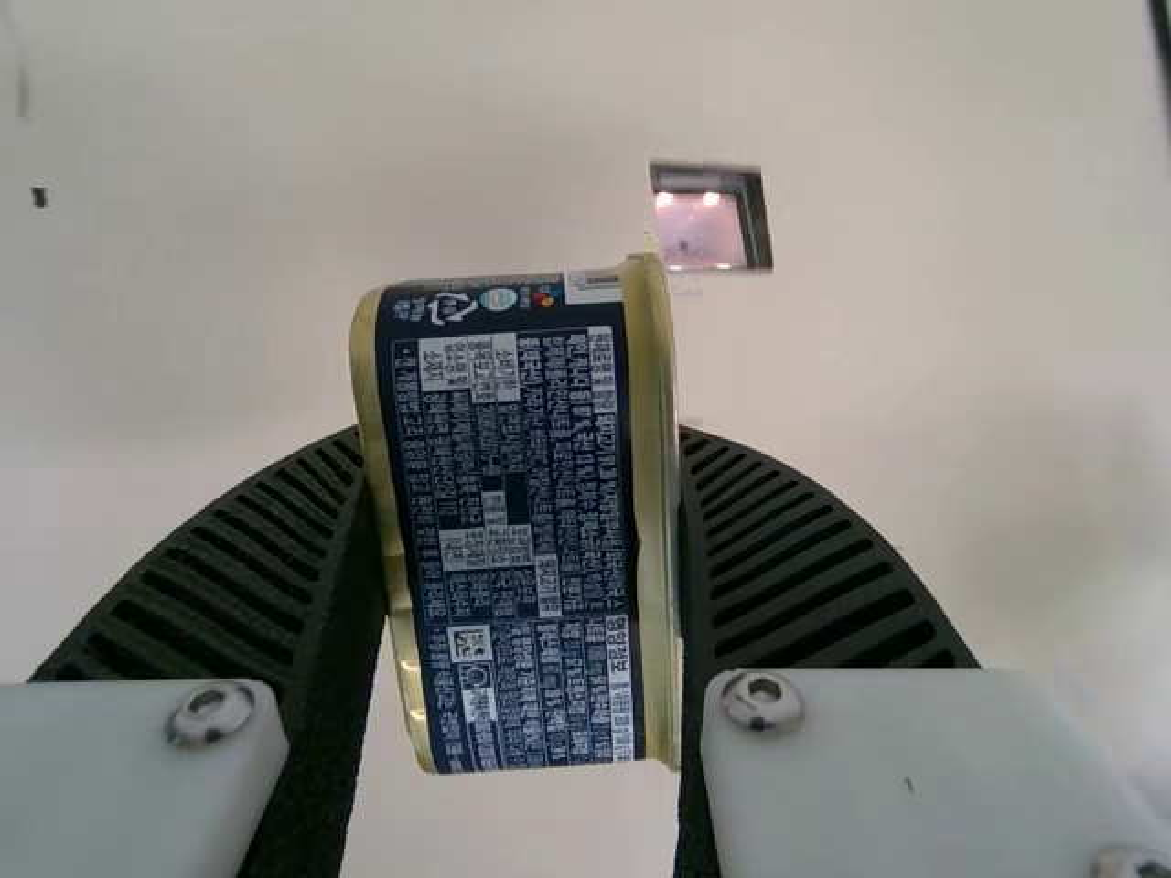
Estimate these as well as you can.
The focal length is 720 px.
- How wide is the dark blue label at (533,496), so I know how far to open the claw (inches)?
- 1.4 in, roughly.
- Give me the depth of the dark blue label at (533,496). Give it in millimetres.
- I'd say 112 mm.
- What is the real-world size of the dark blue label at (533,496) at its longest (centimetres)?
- 8.3 cm.
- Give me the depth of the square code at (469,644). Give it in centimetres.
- About 11.8 cm.
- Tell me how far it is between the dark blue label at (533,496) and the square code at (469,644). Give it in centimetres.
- It comes to 2.8 cm.
